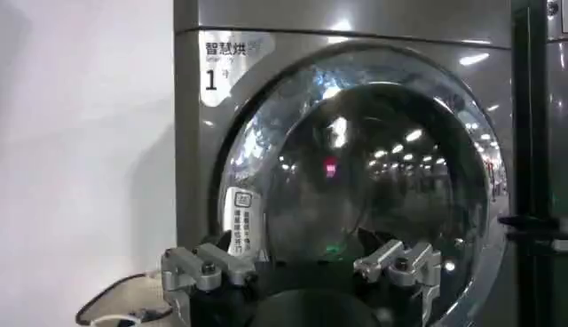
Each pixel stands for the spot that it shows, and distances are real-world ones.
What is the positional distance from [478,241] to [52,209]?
1.380 metres

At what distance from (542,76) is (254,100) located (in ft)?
1.901

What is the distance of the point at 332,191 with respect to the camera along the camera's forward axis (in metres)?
0.546

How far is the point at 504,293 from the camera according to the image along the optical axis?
2.017 feet

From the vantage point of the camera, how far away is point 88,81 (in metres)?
1.152

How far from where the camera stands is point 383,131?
21.42 inches

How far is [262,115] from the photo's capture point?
1.564ft

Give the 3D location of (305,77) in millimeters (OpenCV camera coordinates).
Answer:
(35, -149, 488)

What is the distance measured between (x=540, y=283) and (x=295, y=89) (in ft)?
2.134

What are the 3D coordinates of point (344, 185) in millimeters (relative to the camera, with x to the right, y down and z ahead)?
(113, 34, 551)

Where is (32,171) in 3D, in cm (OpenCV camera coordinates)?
(-96.0, 1.4, 110.5)

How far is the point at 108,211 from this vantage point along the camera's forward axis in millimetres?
1155

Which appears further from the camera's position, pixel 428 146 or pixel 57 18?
pixel 57 18

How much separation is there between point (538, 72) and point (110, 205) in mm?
1375

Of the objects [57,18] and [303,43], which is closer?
[303,43]

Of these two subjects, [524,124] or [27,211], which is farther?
[27,211]

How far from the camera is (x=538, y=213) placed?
59.5 centimetres

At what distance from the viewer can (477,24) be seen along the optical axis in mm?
570

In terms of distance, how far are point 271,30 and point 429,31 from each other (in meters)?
0.302

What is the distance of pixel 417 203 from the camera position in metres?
0.569

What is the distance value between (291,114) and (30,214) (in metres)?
1.183
